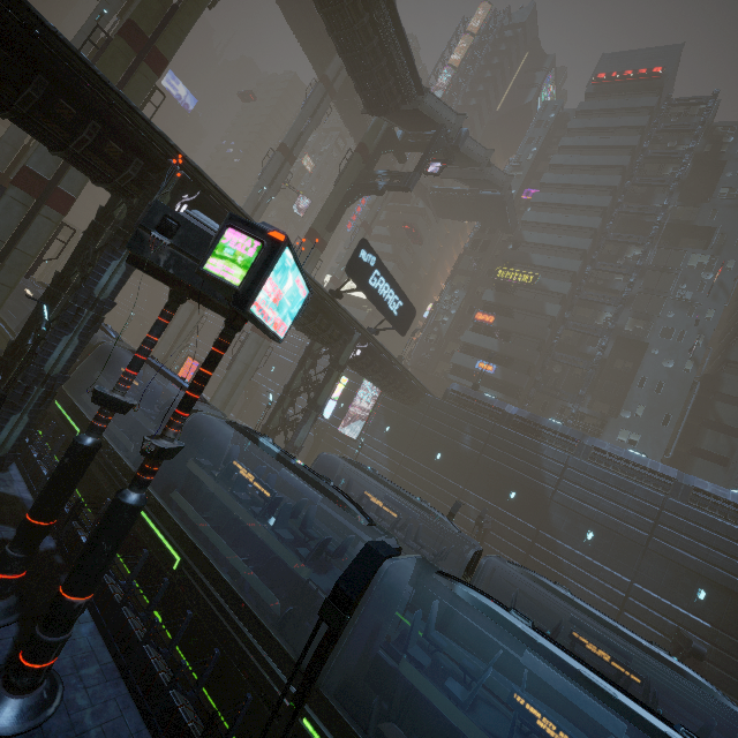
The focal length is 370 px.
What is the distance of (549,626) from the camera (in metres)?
25.0

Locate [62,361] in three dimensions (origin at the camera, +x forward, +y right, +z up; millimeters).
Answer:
(12602, -10455, 256)

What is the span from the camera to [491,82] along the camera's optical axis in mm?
63750

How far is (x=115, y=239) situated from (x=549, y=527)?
30.7m

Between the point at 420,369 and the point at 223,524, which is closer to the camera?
the point at 223,524

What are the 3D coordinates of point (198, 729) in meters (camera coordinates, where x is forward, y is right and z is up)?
(6.90, -3.18, -6.74)

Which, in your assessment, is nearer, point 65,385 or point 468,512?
point 65,385

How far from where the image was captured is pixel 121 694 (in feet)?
24.6

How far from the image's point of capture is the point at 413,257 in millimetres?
61688

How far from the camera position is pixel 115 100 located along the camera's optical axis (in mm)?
11102

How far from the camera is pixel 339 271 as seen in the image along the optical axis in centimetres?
5028

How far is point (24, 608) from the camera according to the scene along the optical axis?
8.12m

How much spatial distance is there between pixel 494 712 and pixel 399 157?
38.9 m

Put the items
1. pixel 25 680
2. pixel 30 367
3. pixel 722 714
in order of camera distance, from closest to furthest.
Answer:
pixel 25 680, pixel 30 367, pixel 722 714

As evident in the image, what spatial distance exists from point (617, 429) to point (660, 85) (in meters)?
43.5

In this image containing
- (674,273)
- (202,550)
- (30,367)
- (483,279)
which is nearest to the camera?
(202,550)

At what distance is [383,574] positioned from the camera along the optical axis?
7949mm

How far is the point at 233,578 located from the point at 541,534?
2427cm

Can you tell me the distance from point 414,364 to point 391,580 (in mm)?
41528

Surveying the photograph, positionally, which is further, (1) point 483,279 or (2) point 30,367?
(1) point 483,279

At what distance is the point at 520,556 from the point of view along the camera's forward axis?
27.0m

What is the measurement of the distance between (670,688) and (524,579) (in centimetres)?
880

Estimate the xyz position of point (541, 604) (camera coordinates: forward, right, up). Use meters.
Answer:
(25.64, 11.98, -16.39)
